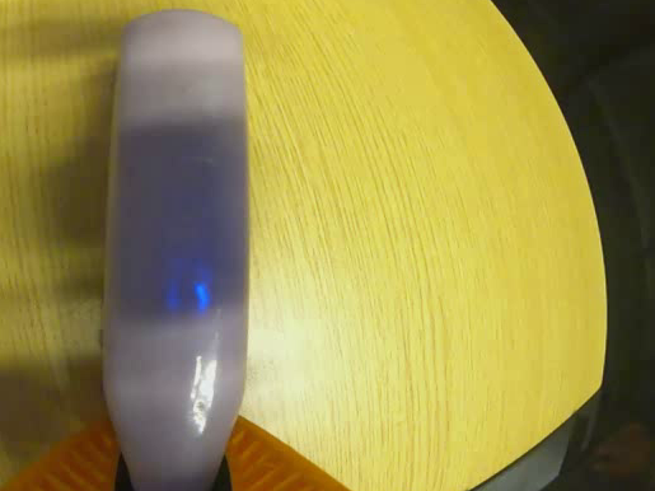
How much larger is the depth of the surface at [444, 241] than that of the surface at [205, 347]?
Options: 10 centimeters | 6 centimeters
10 centimeters
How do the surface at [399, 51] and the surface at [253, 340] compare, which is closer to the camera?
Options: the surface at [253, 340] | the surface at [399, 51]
the surface at [253, 340]
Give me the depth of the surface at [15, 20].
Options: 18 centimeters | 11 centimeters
11 centimeters
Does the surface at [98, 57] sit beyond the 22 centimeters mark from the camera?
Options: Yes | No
No
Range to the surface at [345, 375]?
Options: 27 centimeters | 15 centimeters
15 centimeters
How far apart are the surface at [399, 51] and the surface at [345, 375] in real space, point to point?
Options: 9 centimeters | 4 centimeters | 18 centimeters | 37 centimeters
18 centimeters
